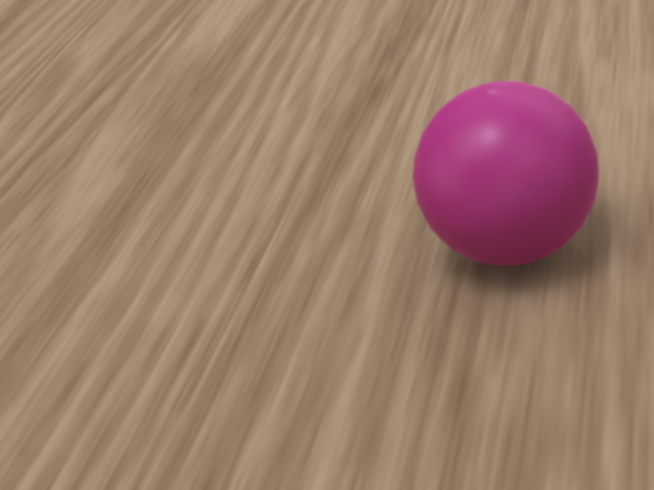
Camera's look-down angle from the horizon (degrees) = 32 deg
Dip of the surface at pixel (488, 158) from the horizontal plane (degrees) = 50 deg
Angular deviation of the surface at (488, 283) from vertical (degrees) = 90 deg
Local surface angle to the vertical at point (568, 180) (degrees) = 13 deg
